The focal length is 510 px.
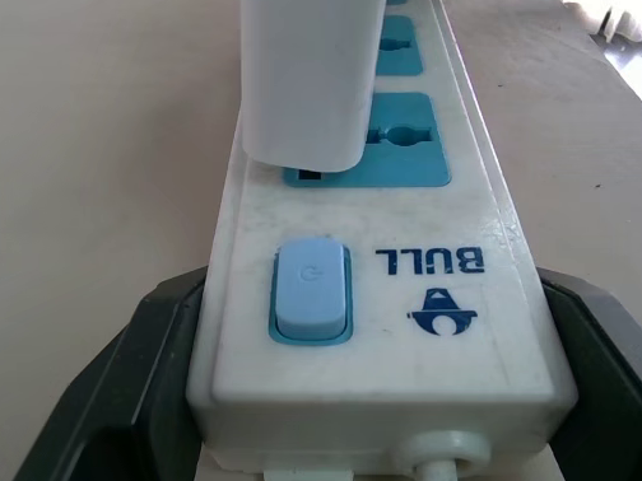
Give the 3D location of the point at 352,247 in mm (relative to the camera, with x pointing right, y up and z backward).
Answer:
(6, -1, -90)

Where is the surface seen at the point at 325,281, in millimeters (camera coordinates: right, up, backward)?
(1, -7, -81)

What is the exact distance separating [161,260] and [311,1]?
2.93 inches

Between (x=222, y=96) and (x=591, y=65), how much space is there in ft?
0.480

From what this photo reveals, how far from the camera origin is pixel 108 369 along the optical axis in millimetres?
66

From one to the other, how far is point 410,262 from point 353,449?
0.108 ft

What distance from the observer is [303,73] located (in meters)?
0.084

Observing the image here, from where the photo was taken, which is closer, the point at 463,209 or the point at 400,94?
the point at 463,209

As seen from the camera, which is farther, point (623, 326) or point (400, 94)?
point (400, 94)

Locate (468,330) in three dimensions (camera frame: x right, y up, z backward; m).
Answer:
(0.023, -0.014, -0.079)

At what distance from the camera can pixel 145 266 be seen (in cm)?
12.3

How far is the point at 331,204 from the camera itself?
97mm

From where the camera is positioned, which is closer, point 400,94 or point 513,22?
point 400,94

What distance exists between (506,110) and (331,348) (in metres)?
0.133

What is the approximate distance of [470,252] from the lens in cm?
8.9

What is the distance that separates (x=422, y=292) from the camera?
0.275 feet

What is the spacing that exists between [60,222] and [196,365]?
7.8cm

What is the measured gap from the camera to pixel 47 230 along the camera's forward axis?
0.129 meters

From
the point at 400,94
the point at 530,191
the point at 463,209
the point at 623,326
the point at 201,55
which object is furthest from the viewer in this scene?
the point at 201,55

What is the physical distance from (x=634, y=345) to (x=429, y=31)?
107 mm

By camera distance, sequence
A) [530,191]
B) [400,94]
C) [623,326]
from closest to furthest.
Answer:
[623,326] → [400,94] → [530,191]

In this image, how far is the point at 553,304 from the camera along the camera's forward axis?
0.084 metres

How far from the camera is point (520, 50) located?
20.7 cm
